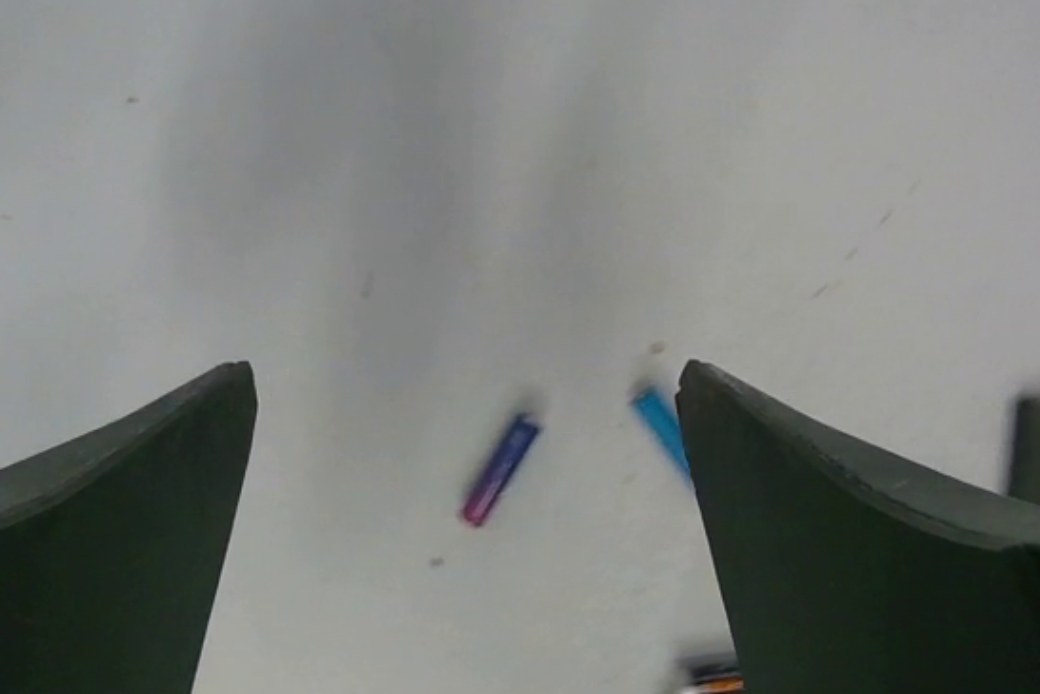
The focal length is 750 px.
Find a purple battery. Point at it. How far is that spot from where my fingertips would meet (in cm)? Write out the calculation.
Where the fingertips would meet: pixel (464, 381), depth ≈ 14.9 cm
Purple battery: pixel (523, 430), depth ≈ 26.1 cm
Ahead = object depth − fingertip depth = 26.1 − 14.9 = 11.2 cm
Right of the fingertips ≈ 2.0 cm
Down from the fingertips ≈ 3.0 cm
Total distance = √(ahead² + right² + down²) = √(11.2² + 2.0² + 3.0²) = 11.8 cm
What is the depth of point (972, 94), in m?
0.237
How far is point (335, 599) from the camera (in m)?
0.281
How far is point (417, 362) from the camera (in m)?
0.271
